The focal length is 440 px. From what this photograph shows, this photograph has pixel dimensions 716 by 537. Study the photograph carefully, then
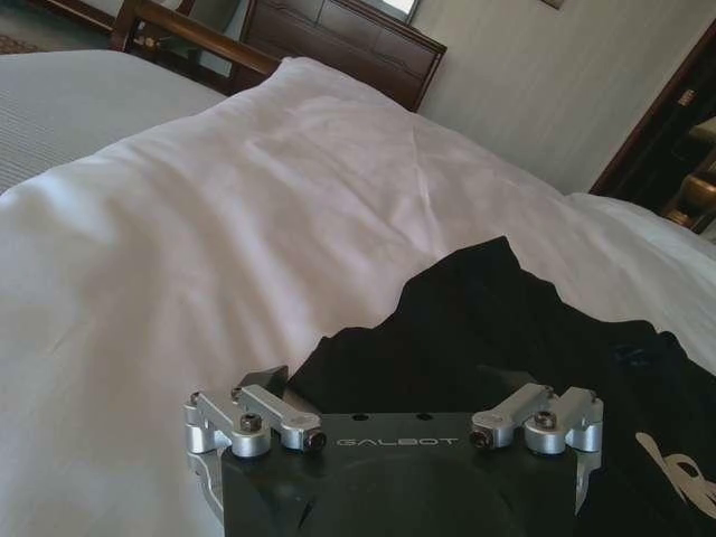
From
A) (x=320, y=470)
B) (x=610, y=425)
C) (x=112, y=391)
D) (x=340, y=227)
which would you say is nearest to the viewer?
(x=320, y=470)

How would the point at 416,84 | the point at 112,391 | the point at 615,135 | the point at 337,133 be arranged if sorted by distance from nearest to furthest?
the point at 112,391, the point at 337,133, the point at 416,84, the point at 615,135

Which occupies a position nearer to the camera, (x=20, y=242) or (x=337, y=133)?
(x=20, y=242)

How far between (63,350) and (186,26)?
4.472 ft

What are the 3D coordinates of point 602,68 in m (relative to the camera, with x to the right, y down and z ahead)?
(1.661, -1.412, 2.988)

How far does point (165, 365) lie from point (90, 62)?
112.9 centimetres

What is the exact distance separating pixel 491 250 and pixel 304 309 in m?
0.185

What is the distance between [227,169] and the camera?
376mm

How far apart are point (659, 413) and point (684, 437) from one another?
2.7 centimetres

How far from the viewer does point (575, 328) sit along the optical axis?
41.0cm

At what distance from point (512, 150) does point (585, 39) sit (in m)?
0.821

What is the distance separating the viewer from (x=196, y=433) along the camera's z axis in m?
0.145

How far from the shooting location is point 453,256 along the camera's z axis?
13.96 inches

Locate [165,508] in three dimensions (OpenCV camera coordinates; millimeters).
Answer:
(-61, 73, 137)

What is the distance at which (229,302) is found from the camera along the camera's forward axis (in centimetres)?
23.1

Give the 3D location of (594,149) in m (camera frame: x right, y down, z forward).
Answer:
(1.740, -0.932, 3.241)

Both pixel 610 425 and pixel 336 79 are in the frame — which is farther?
pixel 336 79

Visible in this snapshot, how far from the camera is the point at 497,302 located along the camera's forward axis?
33.4 cm

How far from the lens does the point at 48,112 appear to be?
0.710m

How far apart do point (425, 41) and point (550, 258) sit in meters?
2.363

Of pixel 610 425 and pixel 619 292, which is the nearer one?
pixel 610 425

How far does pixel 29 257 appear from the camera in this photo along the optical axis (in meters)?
0.195

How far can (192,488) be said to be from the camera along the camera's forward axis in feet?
0.477
